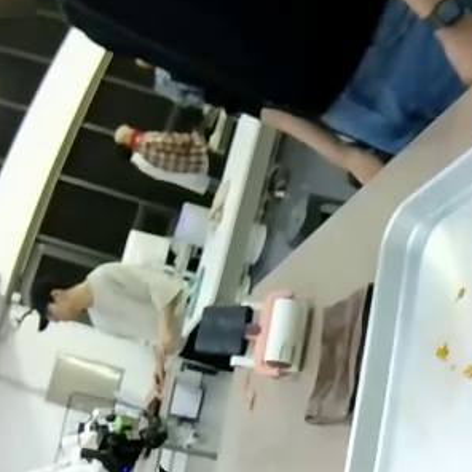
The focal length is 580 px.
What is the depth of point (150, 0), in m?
0.701
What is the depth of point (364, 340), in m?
0.666
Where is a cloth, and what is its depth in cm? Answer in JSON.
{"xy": [343, 319], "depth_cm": 73.6}
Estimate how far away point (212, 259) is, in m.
2.235
